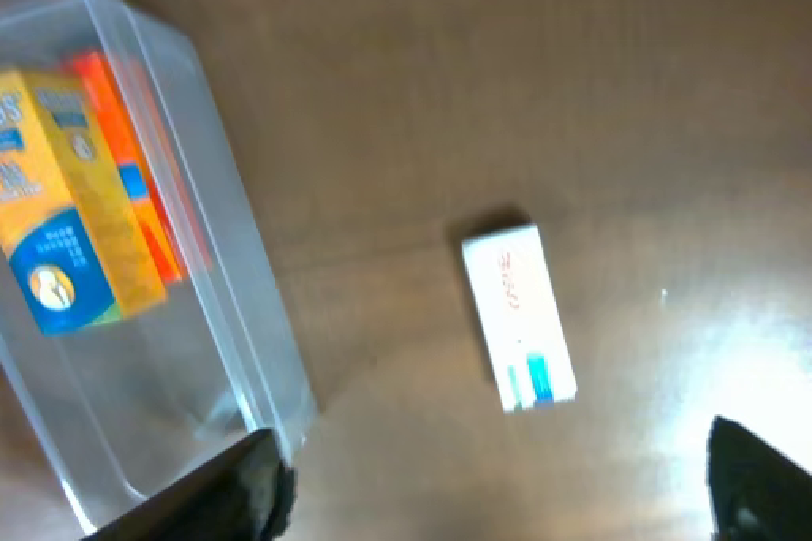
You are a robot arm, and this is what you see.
Would the NumPy slice img[:, :img.shape[1] // 2] include the part of the container at pixel <149, 388>?
yes
A puck slides from the yellow cough syrup box at pixel <51, 192> horizontally toward the left border of the image. Will it go over the image's central vertical line?
no
